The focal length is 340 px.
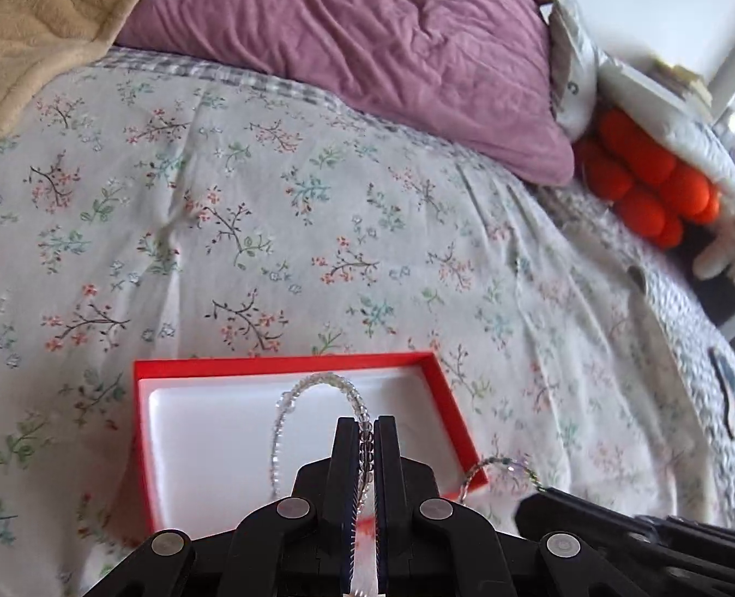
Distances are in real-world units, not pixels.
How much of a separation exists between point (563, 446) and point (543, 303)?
0.172 m

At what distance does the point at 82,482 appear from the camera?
152mm

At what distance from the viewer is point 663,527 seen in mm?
110

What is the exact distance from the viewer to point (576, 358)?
1.299 ft

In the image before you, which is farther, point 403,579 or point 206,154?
point 206,154

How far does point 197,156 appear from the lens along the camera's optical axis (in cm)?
30.7

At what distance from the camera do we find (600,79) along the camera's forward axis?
678mm

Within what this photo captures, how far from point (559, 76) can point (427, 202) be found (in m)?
0.523

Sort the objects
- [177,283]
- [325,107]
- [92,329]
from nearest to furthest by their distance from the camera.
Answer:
[92,329] → [177,283] → [325,107]

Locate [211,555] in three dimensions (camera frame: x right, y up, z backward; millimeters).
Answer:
(-32, -51, -63)

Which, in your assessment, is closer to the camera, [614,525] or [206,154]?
[614,525]

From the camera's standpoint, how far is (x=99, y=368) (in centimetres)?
19.7

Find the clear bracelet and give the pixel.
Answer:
(317, 405)

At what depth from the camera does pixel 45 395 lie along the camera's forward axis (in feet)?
0.555

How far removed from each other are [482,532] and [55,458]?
0.698 ft

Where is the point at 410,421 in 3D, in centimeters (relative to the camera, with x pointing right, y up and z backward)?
(2.6, -7.5, -23.5)

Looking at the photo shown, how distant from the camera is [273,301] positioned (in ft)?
0.948

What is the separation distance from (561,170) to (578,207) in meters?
0.084
